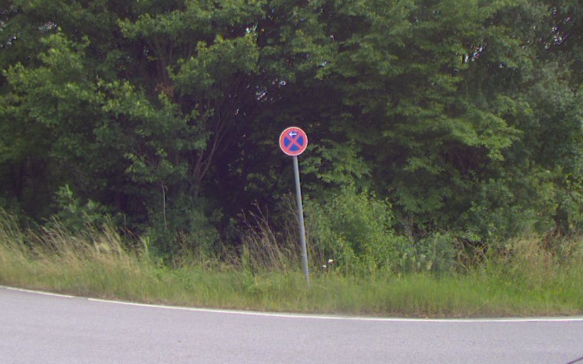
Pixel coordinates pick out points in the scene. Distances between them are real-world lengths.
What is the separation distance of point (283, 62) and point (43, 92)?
4.89 m

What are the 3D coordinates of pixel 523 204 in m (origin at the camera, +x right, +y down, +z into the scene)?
(4.28, 0.41, 12.87)

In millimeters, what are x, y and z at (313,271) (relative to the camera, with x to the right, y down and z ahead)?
(331, 1366, 10546)

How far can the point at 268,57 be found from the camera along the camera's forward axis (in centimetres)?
1285

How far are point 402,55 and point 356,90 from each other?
5.55ft

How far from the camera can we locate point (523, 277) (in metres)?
10.2

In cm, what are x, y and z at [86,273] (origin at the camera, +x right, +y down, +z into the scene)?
(-322, 138, 1002)

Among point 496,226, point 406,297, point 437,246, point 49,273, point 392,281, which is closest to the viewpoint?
point 406,297

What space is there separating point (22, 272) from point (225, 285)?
3.83m

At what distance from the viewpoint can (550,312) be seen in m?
9.03

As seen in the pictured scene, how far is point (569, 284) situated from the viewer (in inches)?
397

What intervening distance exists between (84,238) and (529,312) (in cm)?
818

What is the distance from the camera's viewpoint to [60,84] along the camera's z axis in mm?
13034

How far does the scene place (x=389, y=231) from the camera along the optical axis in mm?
11077

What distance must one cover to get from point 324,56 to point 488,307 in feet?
17.4

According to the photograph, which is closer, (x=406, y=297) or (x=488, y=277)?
(x=406, y=297)

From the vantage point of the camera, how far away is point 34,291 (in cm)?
975

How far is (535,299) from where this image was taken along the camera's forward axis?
9327 millimetres

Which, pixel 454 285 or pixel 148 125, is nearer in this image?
pixel 454 285

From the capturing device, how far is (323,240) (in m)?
10.9

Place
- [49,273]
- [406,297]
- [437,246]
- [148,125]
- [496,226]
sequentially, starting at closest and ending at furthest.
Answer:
[406,297] < [49,273] < [437,246] < [148,125] < [496,226]

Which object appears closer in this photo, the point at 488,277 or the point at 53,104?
the point at 488,277

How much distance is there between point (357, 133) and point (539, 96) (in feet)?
11.8
